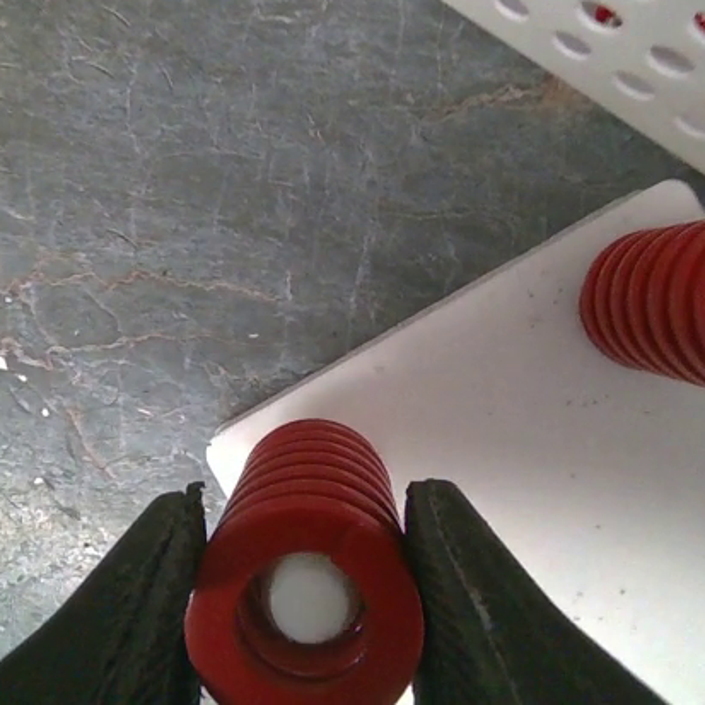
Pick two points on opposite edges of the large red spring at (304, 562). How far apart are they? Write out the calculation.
Actual span ≈ 2.6 cm
Endpoints: (202, 562), (405, 562)
Span in the image = 405 - 202 = 203 px
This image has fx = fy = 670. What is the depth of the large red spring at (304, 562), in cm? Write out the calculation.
Depth = focal length * actual span / span in the image = 670 * 2.6 / 203 = 8.6 cm
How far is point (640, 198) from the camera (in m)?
0.141
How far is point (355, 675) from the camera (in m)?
0.084
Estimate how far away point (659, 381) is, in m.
0.140
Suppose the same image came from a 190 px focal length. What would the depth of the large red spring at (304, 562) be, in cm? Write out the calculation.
Depth = focal length * actual span / span in the image = 190 * 2.6 / 203 = 2.4 cm
